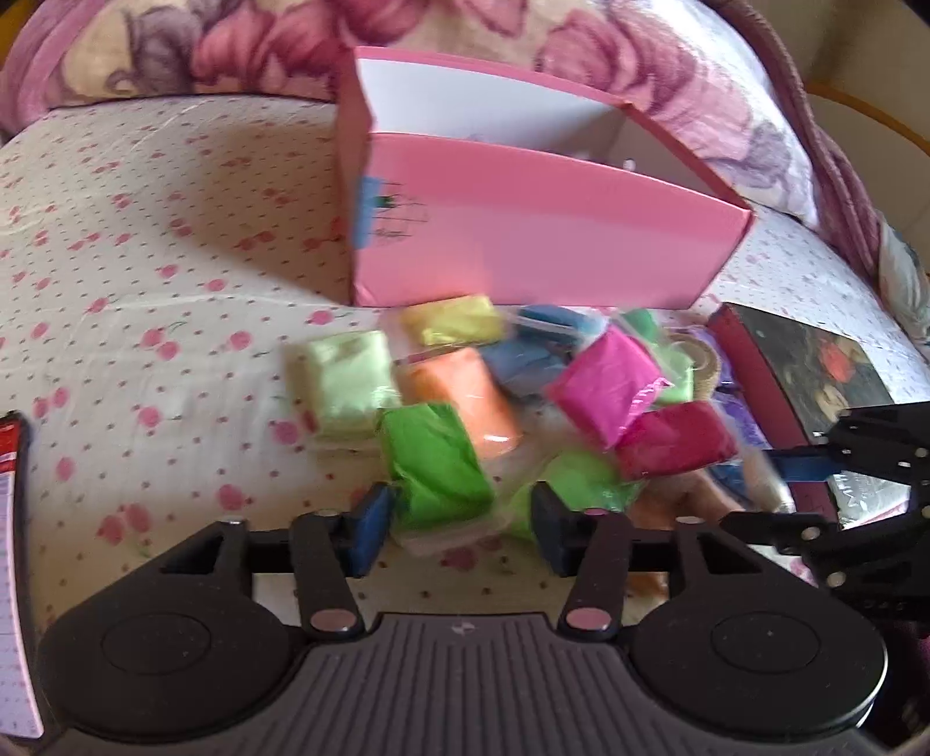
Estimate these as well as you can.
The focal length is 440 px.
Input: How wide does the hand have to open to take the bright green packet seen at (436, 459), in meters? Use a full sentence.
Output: Measured across, the bright green packet seen at (436, 459) comes to 0.035 m.
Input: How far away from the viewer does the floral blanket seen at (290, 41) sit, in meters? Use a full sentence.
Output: In camera coordinates, the floral blanket seen at (290, 41) has a depth of 0.362 m.
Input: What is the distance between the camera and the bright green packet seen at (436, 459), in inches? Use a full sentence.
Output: The depth of the bright green packet seen at (436, 459) is 6.5 in.
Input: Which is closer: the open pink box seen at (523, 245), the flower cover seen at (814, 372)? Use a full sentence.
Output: Of the open pink box seen at (523, 245) and the flower cover seen at (814, 372), the camera is closer to the open pink box.
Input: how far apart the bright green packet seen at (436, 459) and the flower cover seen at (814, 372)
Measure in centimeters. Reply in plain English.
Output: Straight-line distance, the bright green packet seen at (436, 459) to the flower cover seen at (814, 372): 33.0 cm.
